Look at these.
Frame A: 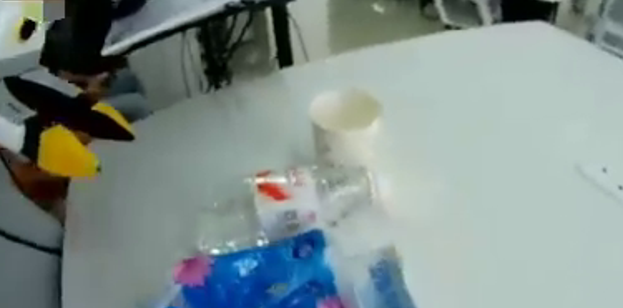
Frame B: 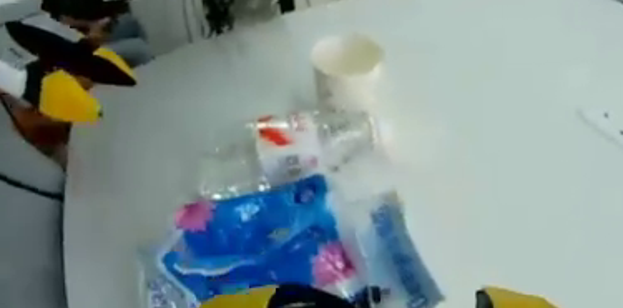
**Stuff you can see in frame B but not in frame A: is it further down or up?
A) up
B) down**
B)

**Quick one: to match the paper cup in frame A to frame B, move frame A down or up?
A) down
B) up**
B)

